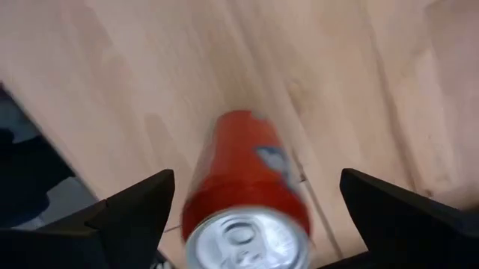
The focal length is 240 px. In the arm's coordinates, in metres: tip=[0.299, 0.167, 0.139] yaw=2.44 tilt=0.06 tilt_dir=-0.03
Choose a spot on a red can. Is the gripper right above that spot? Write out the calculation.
Red can: at (245, 199)
Going straight down, the gripper lands at: (260, 177)
Gap right in the image ≈ -0.006 m
Gap up in the image ≈ 0.001 m
Image right, in the arm's axes = (cos(yaw), sin(yaw)) = (cos(2.44), sin(2.44)) = (-0.764, 0.645)
Image up, in the arm's axes = (-sin(yaw), cos(yaw)) = (-0.645, -0.764)
Move = gap right × image right + gap up × image up = -0.006 × (-0.764, 0.645) + 0.001 × (-0.645, -0.764) = (0.004, -0.005) m
New position = tip + move = (0.299, 0.167) + (0.004, -0.005) = (0.303, 0.162) m
Length of the move = √(0.004² + (-0.005)²) = 0.006 m
Lined up (within 0.02 m)? 0.006 < 0.02, so yes
